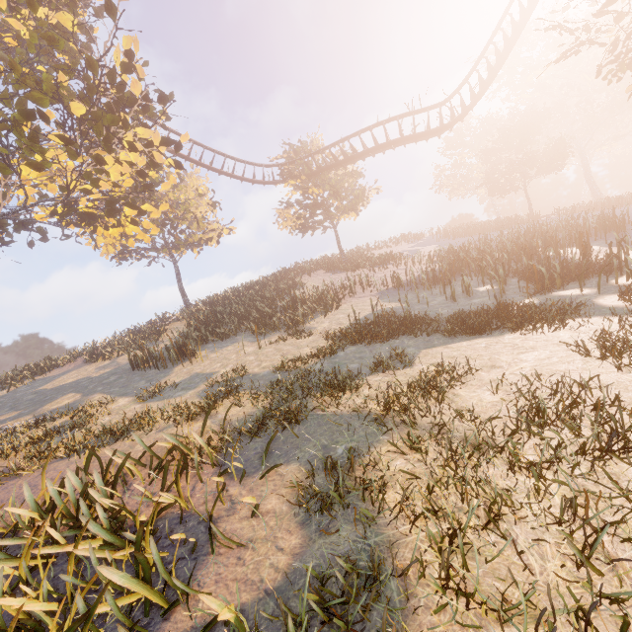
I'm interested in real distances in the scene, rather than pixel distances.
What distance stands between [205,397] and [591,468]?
868 cm

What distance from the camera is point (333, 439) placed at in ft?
18.0

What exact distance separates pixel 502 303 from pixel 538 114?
39.7 m

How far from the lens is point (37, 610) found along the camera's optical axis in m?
2.88

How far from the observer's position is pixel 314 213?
2834 centimetres

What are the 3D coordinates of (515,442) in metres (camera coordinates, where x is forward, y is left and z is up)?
(4.05, -2.56, -1.63)

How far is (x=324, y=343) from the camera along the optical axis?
1193 cm

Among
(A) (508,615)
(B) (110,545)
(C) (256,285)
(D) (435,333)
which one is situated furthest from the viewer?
(C) (256,285)

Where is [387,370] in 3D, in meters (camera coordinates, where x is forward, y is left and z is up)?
(7.99, -1.81, -1.39)

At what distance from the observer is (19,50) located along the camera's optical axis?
12.5 metres

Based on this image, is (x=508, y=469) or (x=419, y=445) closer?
(x=508, y=469)

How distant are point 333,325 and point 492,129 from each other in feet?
167

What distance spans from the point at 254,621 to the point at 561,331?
8.34 meters

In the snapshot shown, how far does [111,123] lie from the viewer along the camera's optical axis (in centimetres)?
1032

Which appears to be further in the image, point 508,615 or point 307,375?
point 307,375

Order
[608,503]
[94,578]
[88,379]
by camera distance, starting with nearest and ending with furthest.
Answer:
[608,503], [94,578], [88,379]

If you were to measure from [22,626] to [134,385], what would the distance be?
1102 centimetres

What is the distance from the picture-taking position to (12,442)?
8648 mm

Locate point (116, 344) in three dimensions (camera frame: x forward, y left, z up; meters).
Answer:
(21.45, 13.58, -1.91)

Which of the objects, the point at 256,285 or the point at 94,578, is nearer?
the point at 94,578

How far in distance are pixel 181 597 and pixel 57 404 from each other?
13.4 meters

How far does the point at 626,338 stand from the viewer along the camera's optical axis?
19.5 feet

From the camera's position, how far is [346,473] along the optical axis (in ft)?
14.4
